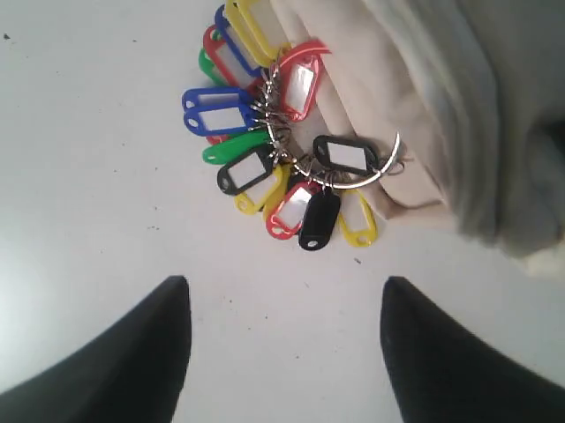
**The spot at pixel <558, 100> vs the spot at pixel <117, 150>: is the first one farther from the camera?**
No.

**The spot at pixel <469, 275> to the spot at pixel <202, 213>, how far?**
18.4 cm.

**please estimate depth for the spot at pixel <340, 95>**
24.3 cm.

